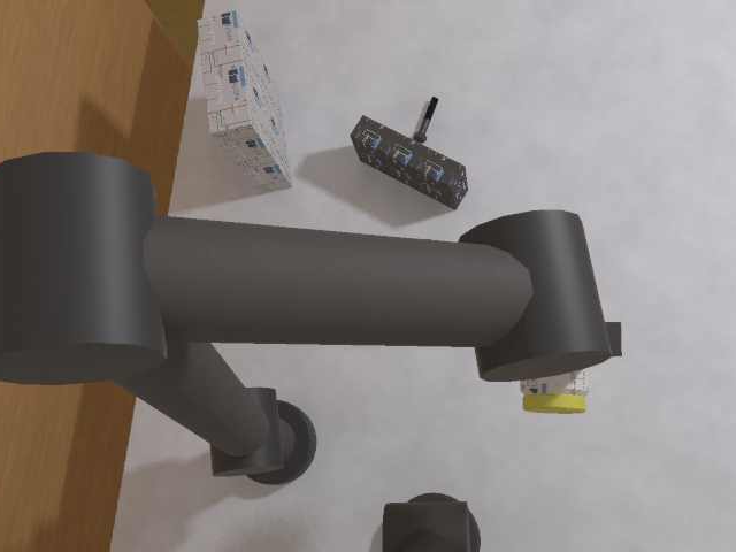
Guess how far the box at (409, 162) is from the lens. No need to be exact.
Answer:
Approx. 123 centimetres
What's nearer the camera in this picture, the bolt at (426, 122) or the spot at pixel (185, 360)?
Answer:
The spot at pixel (185, 360)
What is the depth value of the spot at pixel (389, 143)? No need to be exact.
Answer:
Approx. 124 centimetres
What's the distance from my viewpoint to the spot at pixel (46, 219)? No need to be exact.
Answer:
Approx. 41 centimetres
